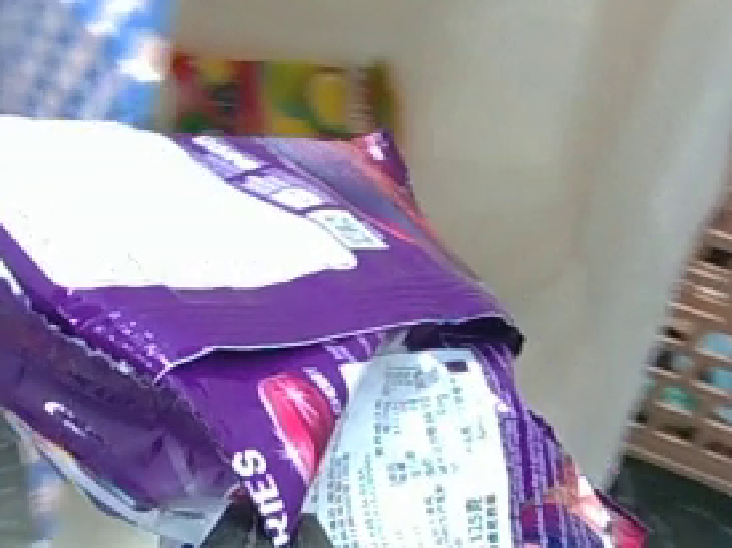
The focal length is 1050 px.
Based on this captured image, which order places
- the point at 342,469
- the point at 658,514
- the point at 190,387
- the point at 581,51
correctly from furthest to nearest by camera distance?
the point at 581,51, the point at 658,514, the point at 342,469, the point at 190,387

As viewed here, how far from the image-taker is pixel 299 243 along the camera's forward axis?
0.17 metres

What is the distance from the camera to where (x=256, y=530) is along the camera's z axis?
0.406 ft

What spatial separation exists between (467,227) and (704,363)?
0.514ft

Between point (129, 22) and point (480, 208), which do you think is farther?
point (480, 208)

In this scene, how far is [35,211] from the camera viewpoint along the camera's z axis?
0.14m

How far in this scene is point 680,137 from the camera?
13.13 inches

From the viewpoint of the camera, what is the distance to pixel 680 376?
0.41 m

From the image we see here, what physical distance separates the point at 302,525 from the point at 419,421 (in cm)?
4.2

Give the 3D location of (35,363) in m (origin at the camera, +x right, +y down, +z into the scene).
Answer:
(-0.045, 0.012, 0.139)

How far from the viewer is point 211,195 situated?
6.56 inches

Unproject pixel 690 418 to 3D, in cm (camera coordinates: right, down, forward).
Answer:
(13.1, 6.0, 43.0)

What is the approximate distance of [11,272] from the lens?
0.13m

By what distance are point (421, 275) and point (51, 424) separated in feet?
0.21

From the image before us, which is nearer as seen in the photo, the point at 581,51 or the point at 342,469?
the point at 342,469

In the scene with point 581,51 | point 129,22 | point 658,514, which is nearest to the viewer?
point 129,22

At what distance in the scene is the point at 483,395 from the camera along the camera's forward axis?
17.3 cm

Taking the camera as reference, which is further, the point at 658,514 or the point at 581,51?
the point at 581,51

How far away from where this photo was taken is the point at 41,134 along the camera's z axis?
0.16m

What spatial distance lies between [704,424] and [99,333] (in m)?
0.35

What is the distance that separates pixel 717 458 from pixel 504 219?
15.6 cm

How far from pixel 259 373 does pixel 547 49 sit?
1.400 feet

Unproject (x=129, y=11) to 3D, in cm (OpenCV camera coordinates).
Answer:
(-5.7, -6.2, 25.5)
